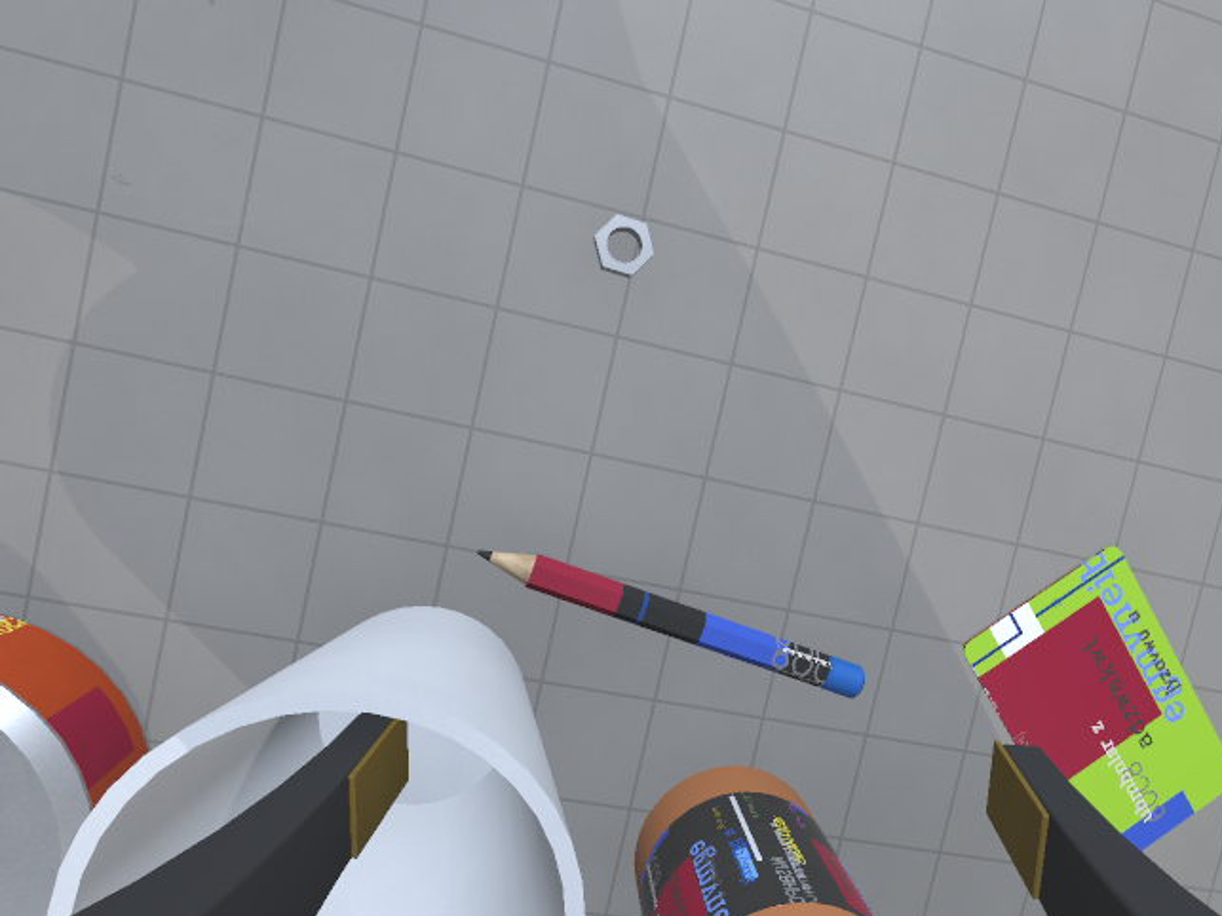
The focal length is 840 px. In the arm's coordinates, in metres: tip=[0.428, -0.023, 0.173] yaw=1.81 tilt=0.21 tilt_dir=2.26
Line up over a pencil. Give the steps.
Pencil: at (681, 622)
Spot straight below the gripper: (641, 622)
Offset right in the picture ~ 0.009 m
Offset up in the picture ~ 0.000 m
Picture right, in the arm's axes = (cos(yaw), sin(yaw)) = (cos(1.81), sin(1.81)) = (-0.237, 0.972)
Picture up, in the arm's axes = (-sin(yaw), cos(yaw)) = (-0.972, -0.237)
Move = offset right * picture right + offset up * picture up = 0.009 * (-0.237, 0.972) + 0.000 * (-0.972, -0.237) = (-0.002, 0.009) m
Target = tip + move = (0.428, -0.023) + (-0.002, 0.009) = (0.426, -0.014) m
Length of the move = sqrt((-0.002)**2 + 0.009**2) = 0.009 m
Lined up to begin with (within 0.02 m)? 0.009 < 0.02, so yes
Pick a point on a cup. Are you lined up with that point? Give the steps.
Cup: at (434, 850)
Spot straight below the gripper: (641, 622)
Offset right in the picture ~ -0.048 m
Offset up in the picture ~ -0.049 m
Picture right, in the arm's axes = (cos(yaw), sin(yaw)) = (cos(1.81), sin(1.81)) = (-0.237, 0.972)
Picture up, in the arm's axes = (-sin(yaw), cos(yaw)) = (-0.972, -0.237)
Move = offset right * picture right + offset up * picture up = -0.048 * (-0.237, 0.972) + (-0.049) * (-0.972, -0.237) = (0.059, -0.035) m
Target = tip + move = (0.428, -0.023) + (0.059, -0.035) = (0.487, -0.058) m
Length of the move = sqrt(0.059**2 + (-0.035)**2) = 0.069 m
Lined up (within 0.02 m)? 0.069 >= 0.02, so no
